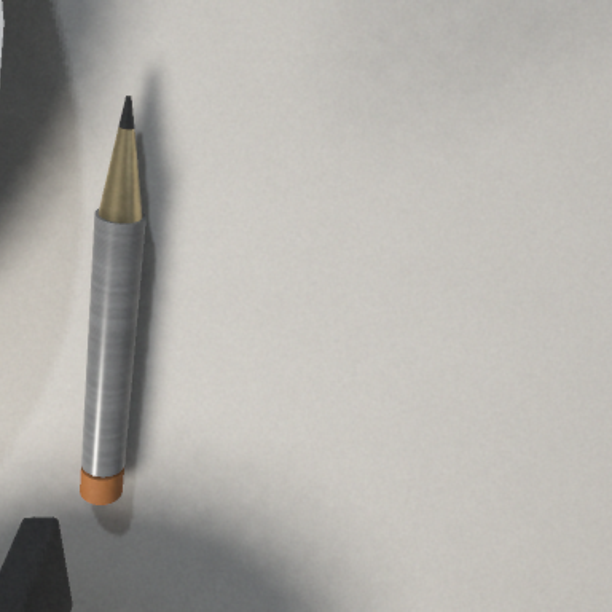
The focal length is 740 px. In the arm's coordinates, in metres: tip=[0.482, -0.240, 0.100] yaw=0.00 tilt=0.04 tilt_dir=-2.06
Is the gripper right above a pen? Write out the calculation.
Pen: at (112, 319)
Going straight down, the gripper lands at: (360, 329)
Offset right in the picture ≈ -0.048 m
Offset up in the picture ≈ 0.008 m
Picture right, in the arm's axes = (cos(yaw), sin(yaw)) = (cos(0.00), sin(0.00)) = (1.000, 0.000)
Picture up, in the arm's axes = (-sin(yaw), cos(yaw)) = (0.000, 1.000)
Move = offset right × picture right + offset up × picture up = -0.048 × (1.000, 0.000) + 0.008 × (0.000, 1.000) = (-0.048, 0.008) m
Target = tip + move = (0.482, -0.240) + (-0.048, 0.008) = (0.434, -0.232) m
Length of the move = √((-0.048)² + 0.008²) = 0.049 m
Lined up (within 0.02 m)? 0.049 ≥ 0.02, so no
